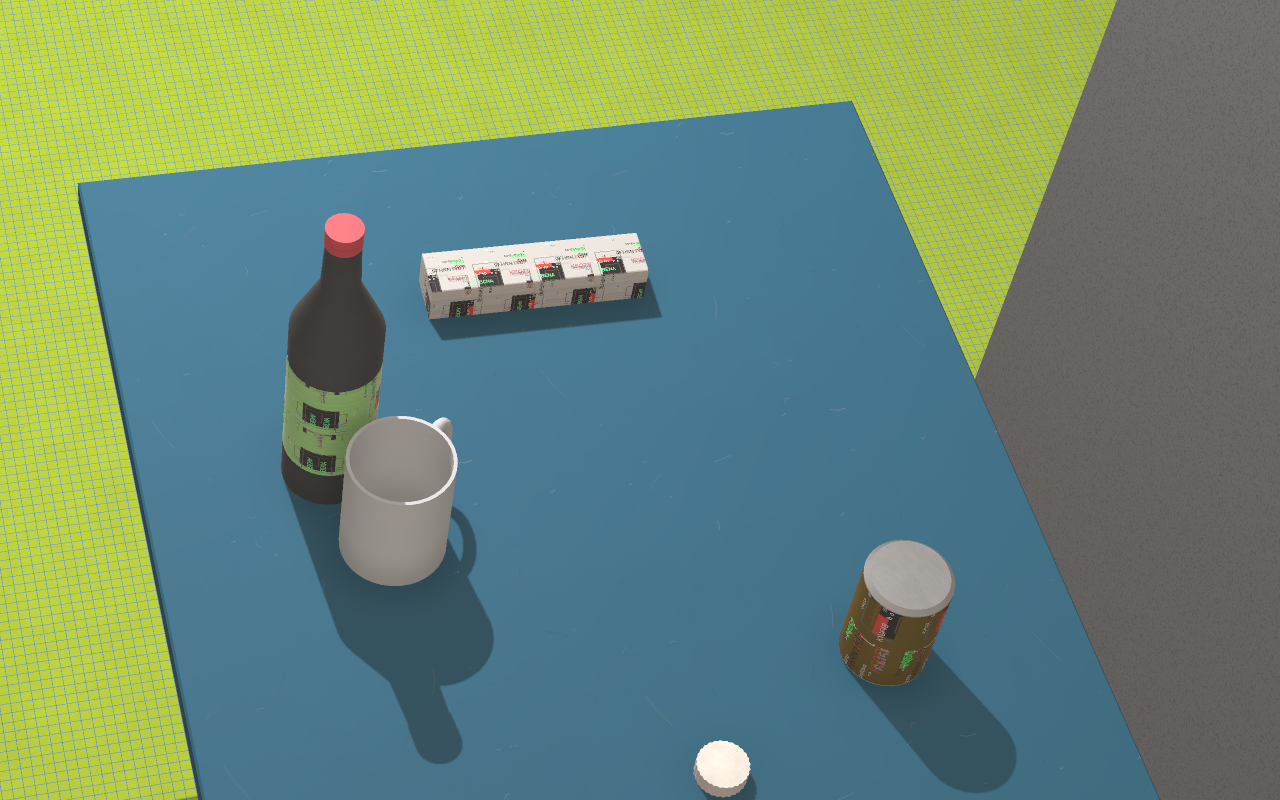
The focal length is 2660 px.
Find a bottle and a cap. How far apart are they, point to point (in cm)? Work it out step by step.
Bottle: at (331, 367), depth ~ 206.4 cm
Cap: at (721, 768), depth ~ 208.2 cm
Gap in the image plane ~ 43.6 cm
Depth gap = 208.2 - 206.4 = 1.8 cm
Total distance = sqrt(gap in the image plane**2 + depth gap**2) = sqrt(43.6**2 + 1.8**2) = 43.6 cm
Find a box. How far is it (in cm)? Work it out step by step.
Pixel: (532, 275)
Edge pixels: (421, 286), (646, 264)
Size in the image = sqrt((646 - 421)**2 + (286 - 264)**2) = 226 px
Physical size ~ 20.2 cm
Distance from the camera = focal length * physical size / size in the image = 2660 * 20.2 / 226 = 237.8 cm
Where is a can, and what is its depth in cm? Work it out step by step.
Pixel: (896, 612)
Edge pixels: (872, 682), (921, 543)
Size in the image = sqrt((921 - 872)**2 + (682 - 543)**2) = 147 px
Physical size ~ 12.4 cm
Distance from the camera = focal length * physical size / size in the image = 2660 * 12.4 / 147 = 224.4 cm
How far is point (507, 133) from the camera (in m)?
3.341
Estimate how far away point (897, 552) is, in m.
2.117
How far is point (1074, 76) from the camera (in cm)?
355.0
